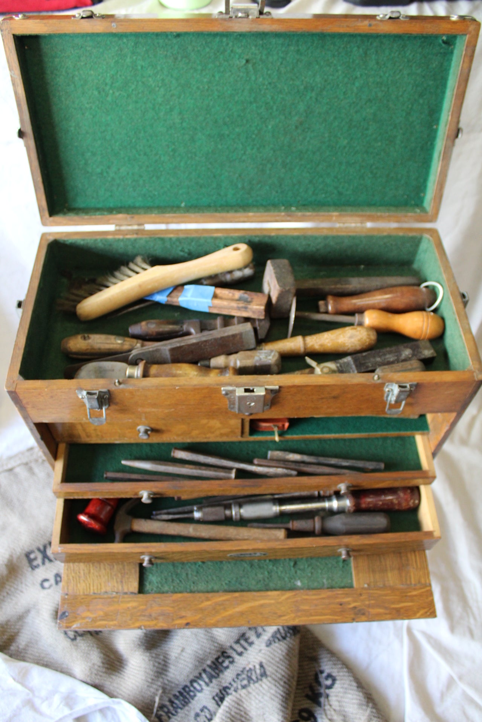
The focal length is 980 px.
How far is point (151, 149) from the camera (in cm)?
100.3
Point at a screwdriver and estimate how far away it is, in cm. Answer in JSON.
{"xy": [305, 506], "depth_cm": 99.1}
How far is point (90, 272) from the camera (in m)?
1.061
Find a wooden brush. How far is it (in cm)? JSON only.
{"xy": [129, 271], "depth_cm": 103.1}
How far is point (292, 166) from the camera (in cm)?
101.8
